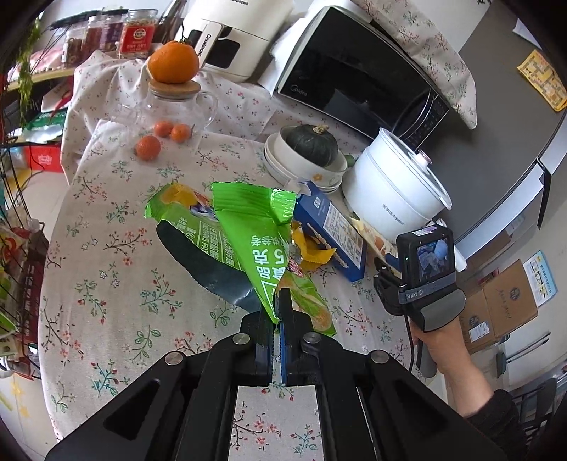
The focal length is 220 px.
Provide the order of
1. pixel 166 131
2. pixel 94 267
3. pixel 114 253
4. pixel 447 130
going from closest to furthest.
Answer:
pixel 94 267, pixel 114 253, pixel 166 131, pixel 447 130

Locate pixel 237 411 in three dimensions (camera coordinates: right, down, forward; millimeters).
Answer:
(-40, 170, 163)

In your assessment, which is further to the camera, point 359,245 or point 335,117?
point 335,117

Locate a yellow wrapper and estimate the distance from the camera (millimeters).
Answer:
(315, 248), 294 millimeters

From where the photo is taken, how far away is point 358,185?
424 mm

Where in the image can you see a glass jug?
(173,106)

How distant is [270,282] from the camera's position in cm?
10.8

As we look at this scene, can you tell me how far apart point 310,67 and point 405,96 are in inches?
10.54

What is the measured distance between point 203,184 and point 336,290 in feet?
0.85

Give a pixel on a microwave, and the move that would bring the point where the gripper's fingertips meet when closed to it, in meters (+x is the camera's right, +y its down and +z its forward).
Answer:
(358, 78), offset (0.181, -0.395, 0.233)

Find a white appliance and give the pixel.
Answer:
(230, 38)

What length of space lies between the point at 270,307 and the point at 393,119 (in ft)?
1.99

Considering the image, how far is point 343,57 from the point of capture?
319mm

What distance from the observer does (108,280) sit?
6.96 inches

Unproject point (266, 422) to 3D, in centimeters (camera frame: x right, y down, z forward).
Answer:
(-1.1, 18.9, 16.5)

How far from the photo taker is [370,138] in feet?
1.70

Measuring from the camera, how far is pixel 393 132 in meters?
0.50

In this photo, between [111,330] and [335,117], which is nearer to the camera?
[111,330]

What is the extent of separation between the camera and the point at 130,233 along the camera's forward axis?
8.60 inches

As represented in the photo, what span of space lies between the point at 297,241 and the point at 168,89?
285 mm

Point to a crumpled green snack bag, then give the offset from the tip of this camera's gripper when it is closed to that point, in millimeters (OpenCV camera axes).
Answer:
[245,227], offset (-18, -41, -10)

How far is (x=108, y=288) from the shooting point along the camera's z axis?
0.17 m

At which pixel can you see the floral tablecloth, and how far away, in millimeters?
(117, 255), 196 millimeters
